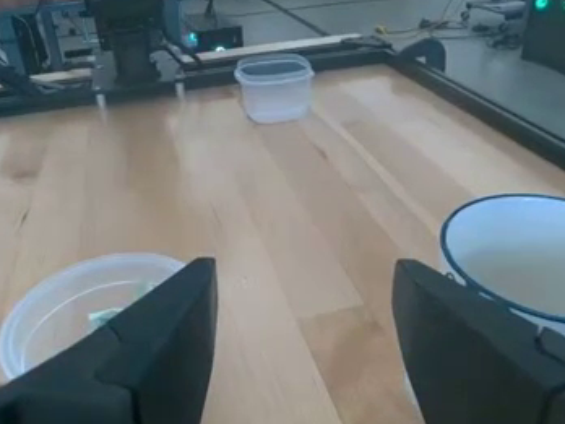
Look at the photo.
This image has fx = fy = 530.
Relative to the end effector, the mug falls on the right.
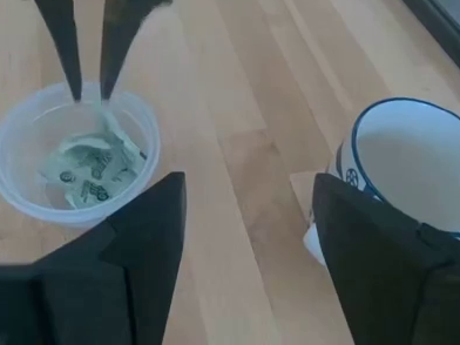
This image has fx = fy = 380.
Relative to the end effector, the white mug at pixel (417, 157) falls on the right.
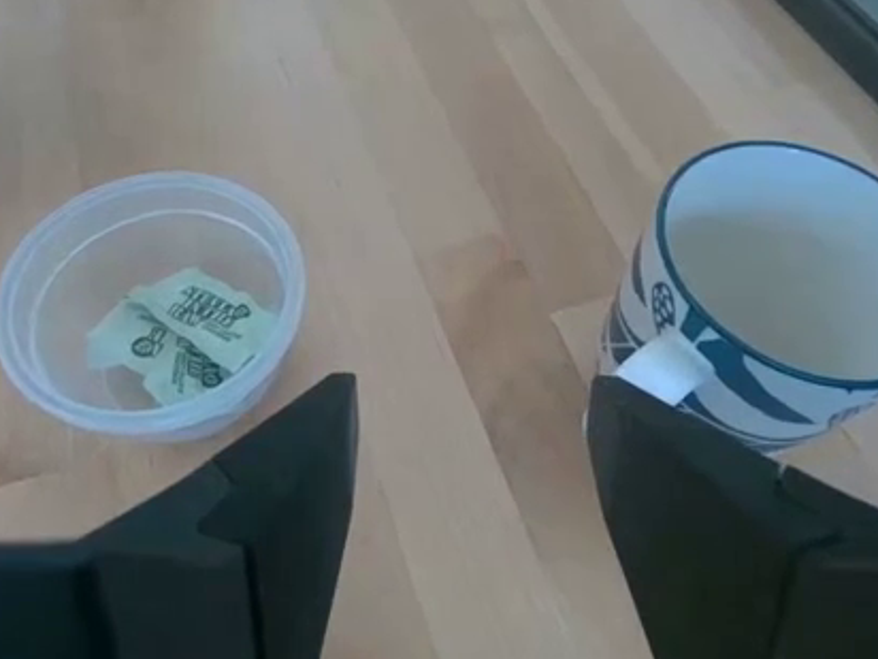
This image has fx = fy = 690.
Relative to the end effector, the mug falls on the right.
